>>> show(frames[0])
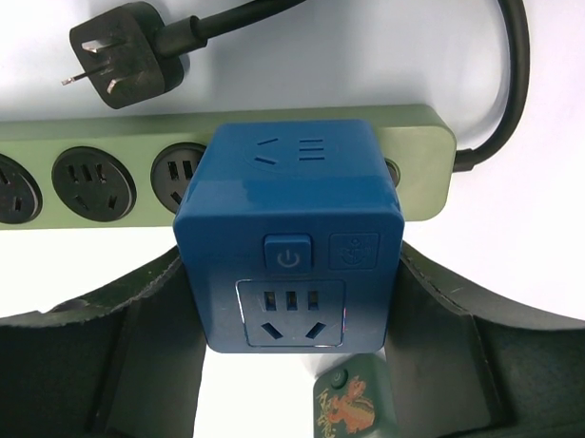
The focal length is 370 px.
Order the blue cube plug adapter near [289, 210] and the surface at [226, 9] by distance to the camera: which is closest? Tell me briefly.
The blue cube plug adapter near [289, 210] is closer to the camera.
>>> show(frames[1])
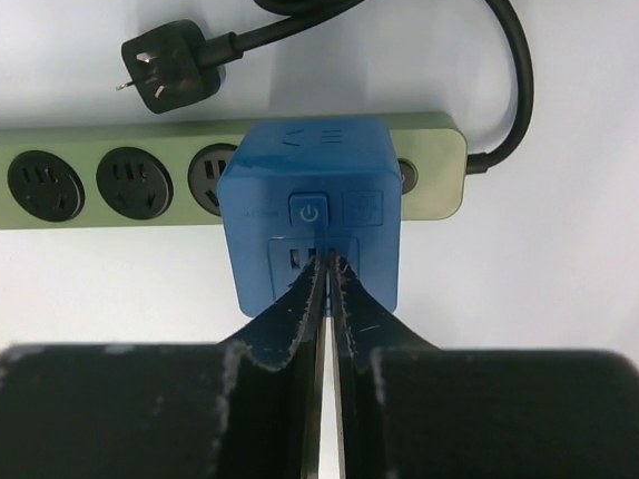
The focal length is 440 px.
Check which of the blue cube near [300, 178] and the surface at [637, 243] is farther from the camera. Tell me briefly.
The surface at [637, 243] is the farther one.
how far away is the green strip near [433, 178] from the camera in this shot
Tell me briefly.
Estimated at 20.1 centimeters.
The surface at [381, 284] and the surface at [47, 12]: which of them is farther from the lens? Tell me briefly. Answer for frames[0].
I think the surface at [47, 12].
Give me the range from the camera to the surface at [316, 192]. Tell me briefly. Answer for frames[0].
It's roughly 10.2 centimeters from the lens.
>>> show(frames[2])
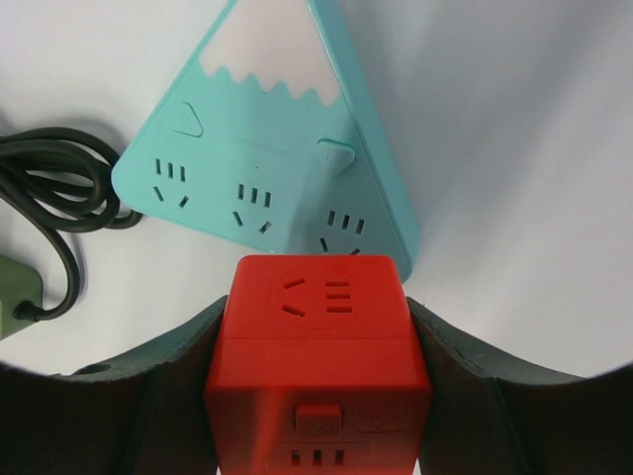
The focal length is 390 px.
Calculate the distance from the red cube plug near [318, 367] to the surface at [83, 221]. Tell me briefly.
~18.8 centimeters
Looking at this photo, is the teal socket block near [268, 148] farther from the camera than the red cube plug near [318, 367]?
Yes
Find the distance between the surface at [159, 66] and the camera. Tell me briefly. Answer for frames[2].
19.6 centimeters.
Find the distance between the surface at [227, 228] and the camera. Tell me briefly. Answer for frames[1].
Looks like 14.9 centimeters.
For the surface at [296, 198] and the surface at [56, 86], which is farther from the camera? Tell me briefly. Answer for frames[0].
I'd go with the surface at [56, 86].
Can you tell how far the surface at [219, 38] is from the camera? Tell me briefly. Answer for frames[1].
It's roughly 19.0 centimeters from the lens.
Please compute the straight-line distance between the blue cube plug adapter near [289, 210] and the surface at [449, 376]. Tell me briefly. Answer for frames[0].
They're about 5.2 centimeters apart.
